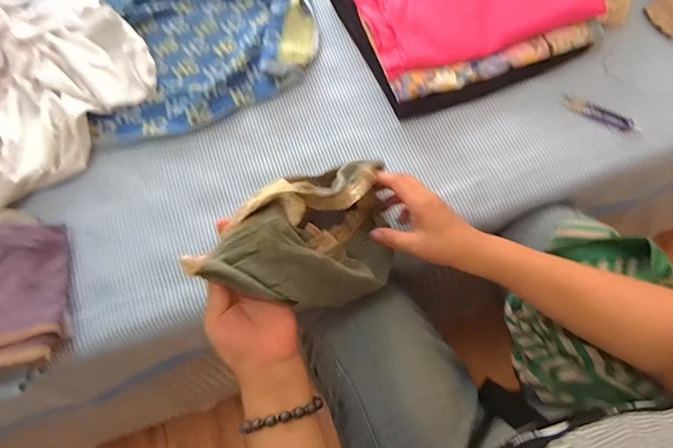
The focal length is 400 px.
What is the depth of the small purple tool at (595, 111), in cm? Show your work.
Edge pixels: (562, 100), (635, 128)
Physical span parallel to the image plane: about 11.1 cm
Span in the image = sqrt((635 - 562)^2 + (128 - 100)^2) = 78 px
Distance from the camera = focal length * physical span / span in the image = 400 * 11.1 / 78 = 56.9 cm
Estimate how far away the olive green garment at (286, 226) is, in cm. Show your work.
Edge pixels: (179, 260), (384, 211)
Physical span parallel to the image plane: about 22.1 cm
Span in the image = sqrt((384 - 179)^2 + (260 - 211)^2) = 211 px
Distance from the camera = focal length * physical span / span in the image = 400 * 22.1 / 211 = 41.9 cm
